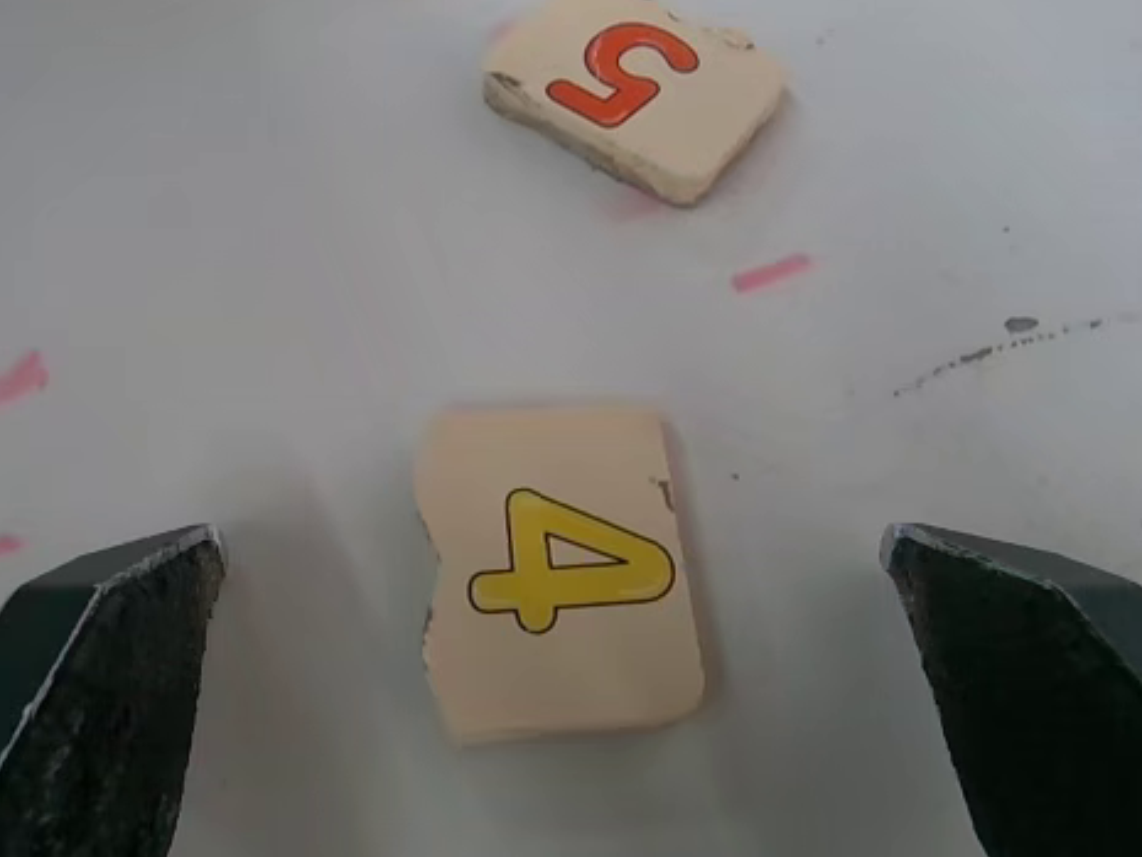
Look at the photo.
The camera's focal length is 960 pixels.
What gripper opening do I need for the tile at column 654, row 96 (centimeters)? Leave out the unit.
3.6
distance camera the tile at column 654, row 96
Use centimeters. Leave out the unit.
12.6
